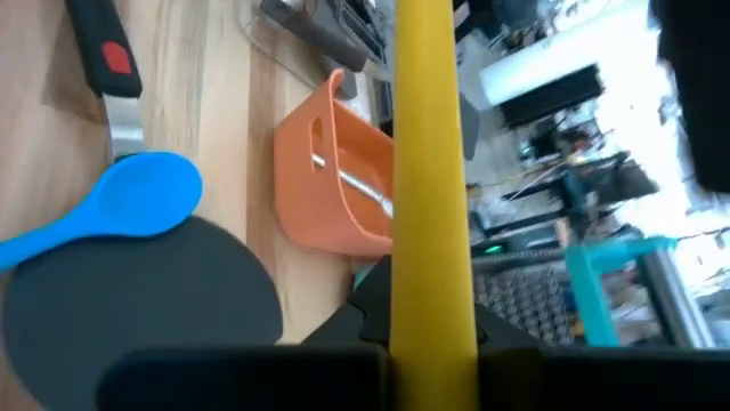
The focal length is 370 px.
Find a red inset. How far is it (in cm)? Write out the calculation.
Position in the image: (115, 53)
Edges: (111, 41), (122, 73)
Apparent size = sqrt((122 - 111)**2 + (73 - 41)**2) = 34 px
Real size ~ 2.0 cm
Depth = focal length * real size / apparent size = 370 * 2.0 / 34 = 21.8 cm
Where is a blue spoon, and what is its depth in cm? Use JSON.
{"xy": [143, 199], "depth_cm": 19.8}
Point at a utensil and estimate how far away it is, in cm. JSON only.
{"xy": [358, 184], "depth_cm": 36.0}
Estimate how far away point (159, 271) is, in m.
0.20
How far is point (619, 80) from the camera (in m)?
4.09
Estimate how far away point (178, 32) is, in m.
0.28
